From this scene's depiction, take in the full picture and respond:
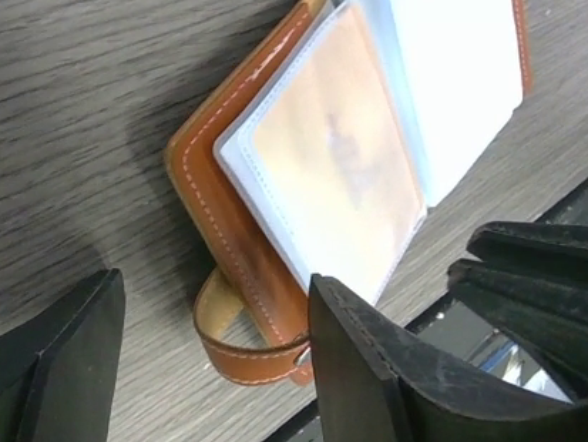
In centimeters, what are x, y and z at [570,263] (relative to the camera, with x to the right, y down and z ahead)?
(6.5, 1.0, 15.4)

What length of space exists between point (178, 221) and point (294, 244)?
32 millimetres

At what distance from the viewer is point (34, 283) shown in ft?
0.435

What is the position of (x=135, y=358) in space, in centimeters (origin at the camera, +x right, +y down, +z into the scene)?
(-4.3, 3.7, 16.2)

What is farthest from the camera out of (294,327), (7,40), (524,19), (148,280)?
(524,19)

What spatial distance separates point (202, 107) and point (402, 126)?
75 millimetres

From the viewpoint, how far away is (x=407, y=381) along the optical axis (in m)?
0.082

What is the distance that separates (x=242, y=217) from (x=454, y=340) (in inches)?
7.16

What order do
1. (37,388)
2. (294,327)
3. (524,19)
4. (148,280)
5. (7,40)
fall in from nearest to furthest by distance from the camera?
(37,388) < (7,40) < (148,280) < (294,327) < (524,19)

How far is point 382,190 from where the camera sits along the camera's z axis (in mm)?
195

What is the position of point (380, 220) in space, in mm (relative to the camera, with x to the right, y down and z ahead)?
(27, 0, 200)

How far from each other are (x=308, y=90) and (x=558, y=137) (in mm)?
201

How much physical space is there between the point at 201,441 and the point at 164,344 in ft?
0.143

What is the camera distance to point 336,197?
0.587ft

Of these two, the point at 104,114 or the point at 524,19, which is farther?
the point at 524,19

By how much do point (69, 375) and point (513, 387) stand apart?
2.49 inches

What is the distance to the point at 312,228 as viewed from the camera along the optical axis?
174 mm

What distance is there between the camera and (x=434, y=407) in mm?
67

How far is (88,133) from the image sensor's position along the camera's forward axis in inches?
5.16

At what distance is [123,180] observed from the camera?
0.141 meters

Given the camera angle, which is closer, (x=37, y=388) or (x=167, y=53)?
(x=37, y=388)

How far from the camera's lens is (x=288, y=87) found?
154 mm
